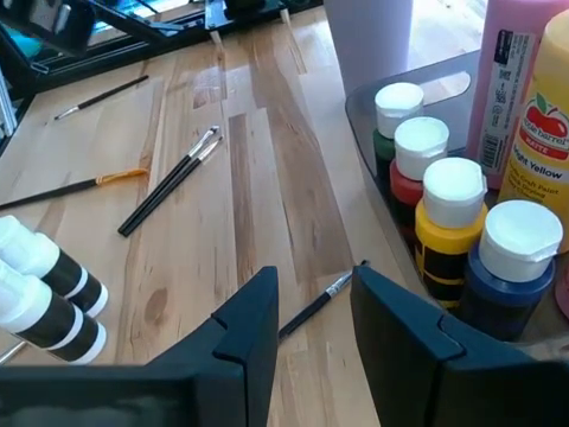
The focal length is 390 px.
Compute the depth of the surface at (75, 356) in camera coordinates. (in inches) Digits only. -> 10.3
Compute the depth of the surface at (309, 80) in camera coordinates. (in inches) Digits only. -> 17.5
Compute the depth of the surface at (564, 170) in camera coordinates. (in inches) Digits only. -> 7.3
